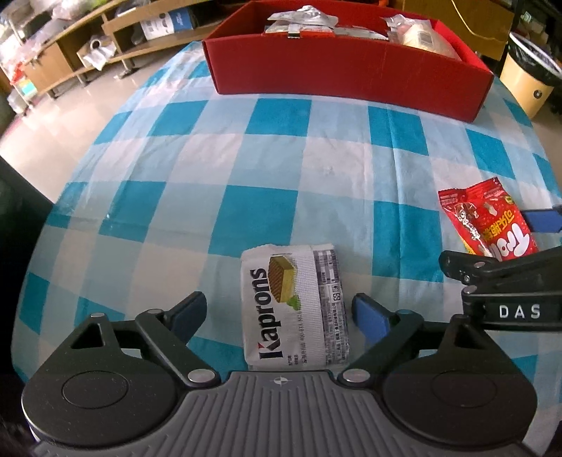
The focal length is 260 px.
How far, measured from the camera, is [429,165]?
19.3 centimetres

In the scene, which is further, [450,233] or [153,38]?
[153,38]

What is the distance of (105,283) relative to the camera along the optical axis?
172 mm

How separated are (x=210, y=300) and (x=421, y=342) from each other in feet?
0.411

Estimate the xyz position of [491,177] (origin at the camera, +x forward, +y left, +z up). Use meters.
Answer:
(0.185, -0.199, 0.057)

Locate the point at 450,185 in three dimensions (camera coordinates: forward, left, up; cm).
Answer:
(18.4, -14.2, 4.4)

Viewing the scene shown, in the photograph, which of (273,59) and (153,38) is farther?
(153,38)

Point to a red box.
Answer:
(347, 75)

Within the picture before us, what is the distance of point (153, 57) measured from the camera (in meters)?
0.912

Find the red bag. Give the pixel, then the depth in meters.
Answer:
[486, 219], 0.152 meters

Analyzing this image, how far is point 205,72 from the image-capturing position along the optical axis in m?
0.284

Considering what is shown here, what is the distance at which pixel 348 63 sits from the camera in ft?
0.639

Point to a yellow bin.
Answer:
[527,81]

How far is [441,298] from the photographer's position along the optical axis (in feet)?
0.488

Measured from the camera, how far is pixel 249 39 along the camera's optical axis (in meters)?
0.186

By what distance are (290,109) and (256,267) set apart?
0.161 m

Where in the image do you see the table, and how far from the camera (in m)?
[197,183], 0.201 m

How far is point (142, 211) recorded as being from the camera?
19.5cm

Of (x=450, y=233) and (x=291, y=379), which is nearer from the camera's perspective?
(x=291, y=379)

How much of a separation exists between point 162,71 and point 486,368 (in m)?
0.456

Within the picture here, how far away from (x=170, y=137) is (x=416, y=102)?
249mm
